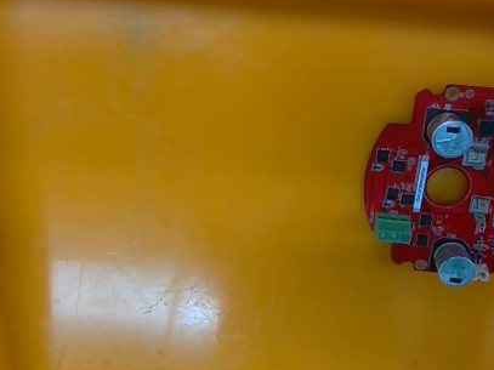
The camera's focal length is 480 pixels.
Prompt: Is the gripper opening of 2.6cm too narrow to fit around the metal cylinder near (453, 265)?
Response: no

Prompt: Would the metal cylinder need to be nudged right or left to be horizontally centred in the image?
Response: left

